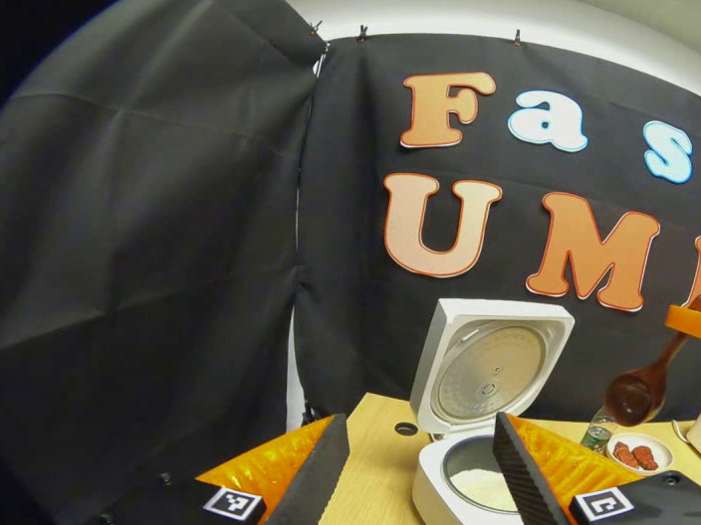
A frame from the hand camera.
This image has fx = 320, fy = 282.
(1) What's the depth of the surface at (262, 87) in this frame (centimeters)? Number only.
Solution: 73.9
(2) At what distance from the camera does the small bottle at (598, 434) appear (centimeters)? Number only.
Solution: 38.8
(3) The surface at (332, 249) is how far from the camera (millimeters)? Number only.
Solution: 954
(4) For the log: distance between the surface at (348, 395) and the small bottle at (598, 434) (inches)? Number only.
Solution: 31.9
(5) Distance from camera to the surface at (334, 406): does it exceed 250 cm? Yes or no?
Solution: No
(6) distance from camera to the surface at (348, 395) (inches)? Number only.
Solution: 40.1
